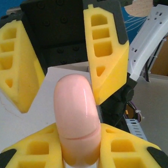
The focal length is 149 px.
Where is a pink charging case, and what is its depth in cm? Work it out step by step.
Location: (76, 115)
Endpoints: (56, 124), (98, 116)
Size in the image = √((98 − 56)² + (124 − 116)²) = 43 px
Physical size ≈ 1.9 cm
Depth = focal length × physical size ÷ size in the image = 149 × 1.9 ÷ 43 = 6.6 cm
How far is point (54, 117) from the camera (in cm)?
41.9
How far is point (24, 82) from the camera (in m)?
0.10
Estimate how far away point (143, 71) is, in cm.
74.8
